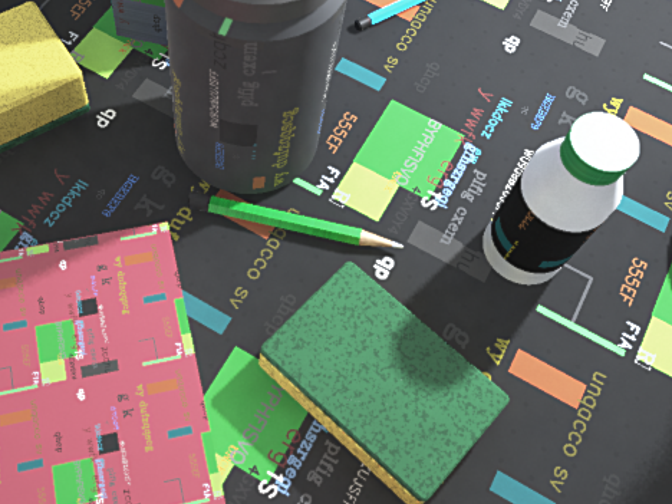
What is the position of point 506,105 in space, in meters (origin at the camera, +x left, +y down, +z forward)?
(-0.102, -0.088, 0.504)

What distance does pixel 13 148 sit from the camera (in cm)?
44.8

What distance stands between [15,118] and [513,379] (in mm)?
296

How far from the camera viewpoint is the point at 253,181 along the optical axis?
0.437m

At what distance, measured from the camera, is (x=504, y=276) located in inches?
17.83

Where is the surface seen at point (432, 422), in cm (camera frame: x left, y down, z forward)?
(-4.5, 7.9, 38.8)

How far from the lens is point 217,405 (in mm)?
402

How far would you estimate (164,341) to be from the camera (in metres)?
0.380

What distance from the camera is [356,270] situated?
0.416m

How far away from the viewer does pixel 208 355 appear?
41.3cm

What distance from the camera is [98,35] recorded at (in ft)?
1.605

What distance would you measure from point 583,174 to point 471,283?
4.02 inches

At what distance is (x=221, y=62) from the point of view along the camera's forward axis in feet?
1.146

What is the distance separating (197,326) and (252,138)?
0.329 feet

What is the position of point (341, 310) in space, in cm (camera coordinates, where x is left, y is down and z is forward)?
(-0.2, 2.9, 40.6)
